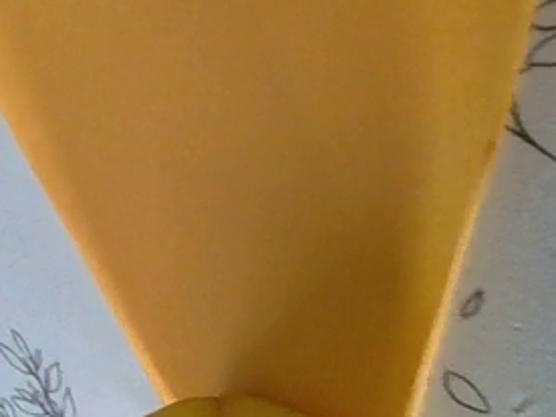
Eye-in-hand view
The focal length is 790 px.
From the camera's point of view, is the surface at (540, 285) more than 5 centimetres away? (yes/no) yes
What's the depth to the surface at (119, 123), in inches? It's roughly 3.5 inches from the lens.
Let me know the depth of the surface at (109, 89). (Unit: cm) Somewhere near 8.7 centimetres.
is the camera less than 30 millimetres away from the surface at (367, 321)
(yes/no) no
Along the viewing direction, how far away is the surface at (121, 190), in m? 0.091 metres from the camera.
